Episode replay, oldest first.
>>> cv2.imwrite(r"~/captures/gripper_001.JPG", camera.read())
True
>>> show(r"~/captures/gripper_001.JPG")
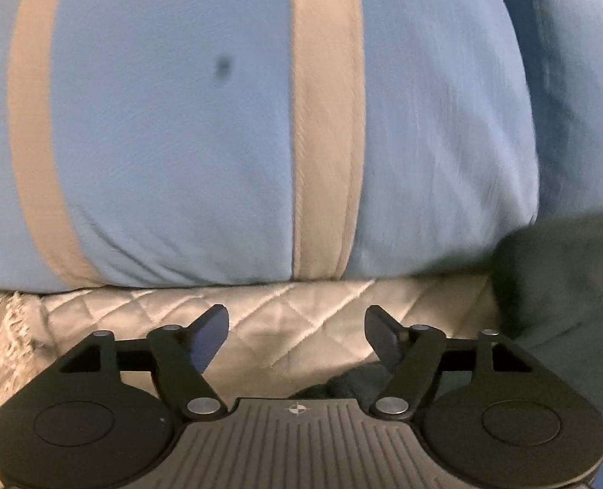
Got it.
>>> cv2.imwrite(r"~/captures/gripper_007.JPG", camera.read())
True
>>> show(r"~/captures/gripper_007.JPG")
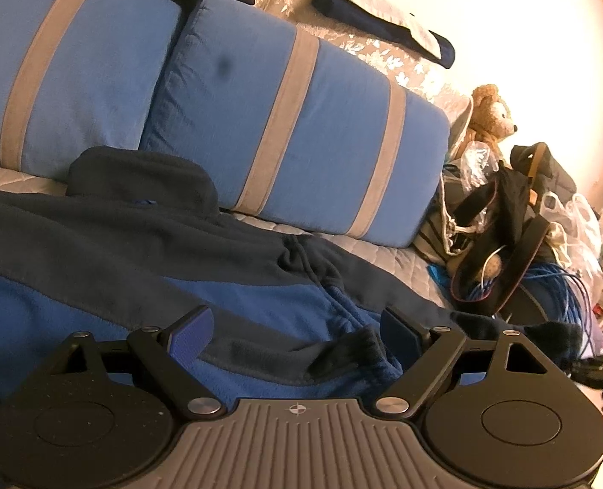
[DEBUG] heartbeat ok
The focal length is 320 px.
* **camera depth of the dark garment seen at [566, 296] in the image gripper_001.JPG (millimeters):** 155
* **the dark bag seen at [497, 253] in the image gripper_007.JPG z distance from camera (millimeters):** 591
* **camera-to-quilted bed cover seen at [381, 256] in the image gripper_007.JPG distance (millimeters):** 586
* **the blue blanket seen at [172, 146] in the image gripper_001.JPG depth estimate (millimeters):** 181
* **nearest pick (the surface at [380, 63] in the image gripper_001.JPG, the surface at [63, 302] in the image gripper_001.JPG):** surface at [380, 63] in the image gripper_001.JPG
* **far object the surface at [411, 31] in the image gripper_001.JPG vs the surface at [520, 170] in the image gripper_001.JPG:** surface at [520, 170] in the image gripper_001.JPG
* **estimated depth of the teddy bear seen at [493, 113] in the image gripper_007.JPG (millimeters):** 797
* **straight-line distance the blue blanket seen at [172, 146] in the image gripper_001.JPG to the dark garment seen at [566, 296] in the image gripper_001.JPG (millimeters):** 275
